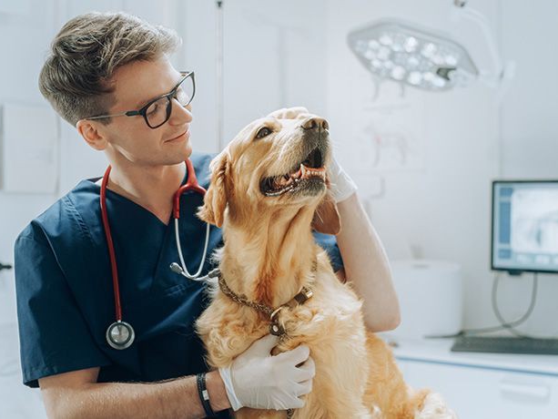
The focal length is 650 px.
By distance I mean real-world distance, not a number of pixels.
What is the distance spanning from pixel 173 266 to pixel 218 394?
263 millimetres

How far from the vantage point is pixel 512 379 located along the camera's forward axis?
2257mm

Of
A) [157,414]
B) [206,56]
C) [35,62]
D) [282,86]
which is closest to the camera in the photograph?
[157,414]

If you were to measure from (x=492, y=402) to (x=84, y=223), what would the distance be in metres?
1.63

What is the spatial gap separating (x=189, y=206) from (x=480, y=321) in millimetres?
1918

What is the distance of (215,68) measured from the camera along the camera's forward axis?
254 centimetres

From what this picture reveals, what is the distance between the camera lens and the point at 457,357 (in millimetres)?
2399

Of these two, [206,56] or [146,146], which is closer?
[146,146]

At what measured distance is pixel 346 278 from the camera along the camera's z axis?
1.50 metres

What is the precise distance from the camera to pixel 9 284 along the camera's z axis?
6.61ft

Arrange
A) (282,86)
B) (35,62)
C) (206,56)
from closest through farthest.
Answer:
(35,62), (206,56), (282,86)

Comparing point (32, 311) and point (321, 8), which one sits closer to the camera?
point (32, 311)

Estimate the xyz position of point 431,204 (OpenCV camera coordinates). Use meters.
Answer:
(0.72, -0.02, 3.04)

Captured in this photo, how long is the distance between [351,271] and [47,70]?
2.57 ft

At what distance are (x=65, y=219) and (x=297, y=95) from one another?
1897mm

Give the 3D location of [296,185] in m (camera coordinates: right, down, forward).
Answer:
(0.03, -0.04, 1.17)

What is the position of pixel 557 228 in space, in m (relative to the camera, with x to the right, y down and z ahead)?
(1.11, 0.07, 2.56)

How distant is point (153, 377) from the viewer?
52.2 inches

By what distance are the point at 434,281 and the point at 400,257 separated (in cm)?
45

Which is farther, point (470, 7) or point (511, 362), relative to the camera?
point (470, 7)

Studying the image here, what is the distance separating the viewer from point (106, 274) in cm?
132

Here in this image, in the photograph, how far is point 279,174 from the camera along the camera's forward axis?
118 centimetres

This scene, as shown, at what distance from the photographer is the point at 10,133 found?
200cm
